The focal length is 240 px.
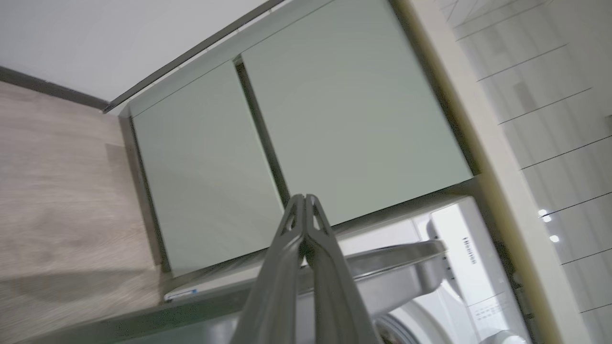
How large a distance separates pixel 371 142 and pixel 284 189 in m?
0.217

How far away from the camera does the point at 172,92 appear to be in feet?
2.046

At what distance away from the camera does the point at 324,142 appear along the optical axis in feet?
1.690

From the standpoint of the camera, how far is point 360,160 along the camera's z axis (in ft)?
1.624

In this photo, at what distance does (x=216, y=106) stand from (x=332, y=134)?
299mm

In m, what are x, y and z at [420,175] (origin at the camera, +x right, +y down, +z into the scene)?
(0.234, 0.018, 0.471)

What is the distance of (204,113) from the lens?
595 millimetres

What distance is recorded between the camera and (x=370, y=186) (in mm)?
486

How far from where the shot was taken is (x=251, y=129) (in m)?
0.563

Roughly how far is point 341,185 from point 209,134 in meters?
0.346

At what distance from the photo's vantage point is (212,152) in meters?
0.582

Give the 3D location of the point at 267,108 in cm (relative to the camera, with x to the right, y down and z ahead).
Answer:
(-8.6, -13.6, 55.4)

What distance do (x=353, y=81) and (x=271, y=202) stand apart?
32.4 centimetres

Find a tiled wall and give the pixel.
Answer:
(550, 95)

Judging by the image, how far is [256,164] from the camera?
0.552 meters
